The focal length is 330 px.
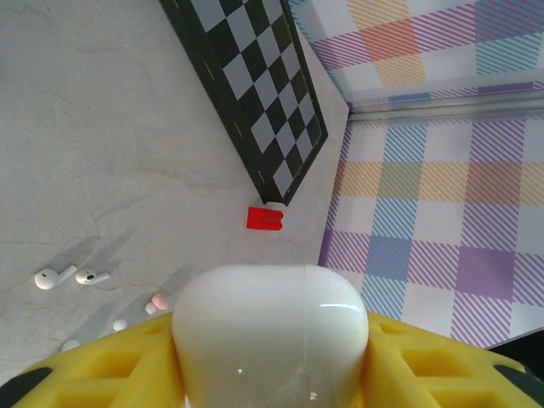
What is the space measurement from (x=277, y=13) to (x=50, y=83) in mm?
305

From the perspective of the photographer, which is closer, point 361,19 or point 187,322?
point 187,322

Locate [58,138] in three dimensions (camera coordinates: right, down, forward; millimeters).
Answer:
(-173, -55, 274)

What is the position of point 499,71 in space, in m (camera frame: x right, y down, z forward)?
(0.430, -0.247, 0.611)

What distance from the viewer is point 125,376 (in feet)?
0.22

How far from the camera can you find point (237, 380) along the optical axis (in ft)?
0.22

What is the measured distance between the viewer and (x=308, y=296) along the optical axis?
0.07 m

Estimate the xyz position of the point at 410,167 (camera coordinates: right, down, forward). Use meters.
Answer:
(0.321, -0.086, 0.747)

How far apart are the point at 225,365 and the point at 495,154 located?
30.27 inches

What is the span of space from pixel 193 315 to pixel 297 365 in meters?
0.02

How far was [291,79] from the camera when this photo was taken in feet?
1.60

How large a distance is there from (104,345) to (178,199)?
32.4cm

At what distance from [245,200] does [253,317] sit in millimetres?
421

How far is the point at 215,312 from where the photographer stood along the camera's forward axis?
0.07 metres

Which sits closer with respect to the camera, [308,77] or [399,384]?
[399,384]

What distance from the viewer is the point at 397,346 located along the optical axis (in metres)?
0.07

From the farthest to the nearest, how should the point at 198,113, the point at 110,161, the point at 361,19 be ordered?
the point at 361,19 → the point at 198,113 → the point at 110,161

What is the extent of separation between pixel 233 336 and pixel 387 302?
0.69m

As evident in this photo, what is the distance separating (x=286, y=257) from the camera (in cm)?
59.5

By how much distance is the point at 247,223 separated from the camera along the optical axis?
0.49 metres

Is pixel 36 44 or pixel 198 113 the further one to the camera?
pixel 198 113

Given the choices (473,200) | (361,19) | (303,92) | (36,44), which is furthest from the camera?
(473,200)

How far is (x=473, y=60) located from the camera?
1.961ft
